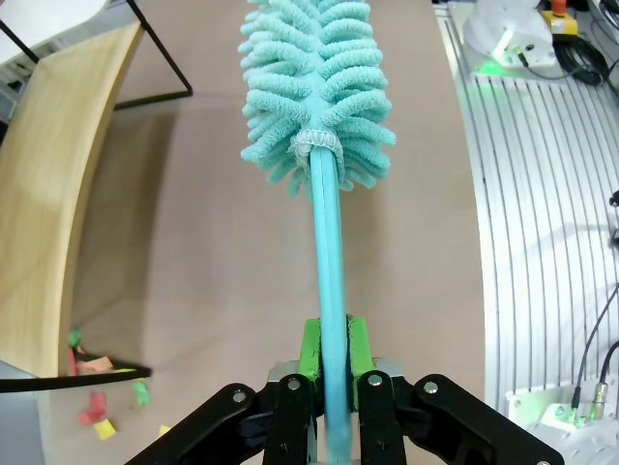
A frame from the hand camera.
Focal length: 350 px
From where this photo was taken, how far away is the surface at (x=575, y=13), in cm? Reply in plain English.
The estimated depth of the surface at (x=575, y=13) from the camera is 60.7 cm.
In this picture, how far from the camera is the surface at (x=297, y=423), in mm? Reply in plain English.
The z-distance from the camera to the surface at (x=297, y=423) is 86 mm.
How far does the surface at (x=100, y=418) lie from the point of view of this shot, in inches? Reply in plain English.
The estimated depth of the surface at (x=100, y=418) from the camera is 14.6 in.
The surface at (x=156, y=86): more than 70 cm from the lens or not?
No
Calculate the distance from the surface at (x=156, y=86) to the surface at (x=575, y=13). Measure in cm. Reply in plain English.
The distance of the surface at (x=156, y=86) from the surface at (x=575, y=13) is about 104.3 cm.
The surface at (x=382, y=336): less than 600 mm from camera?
Yes
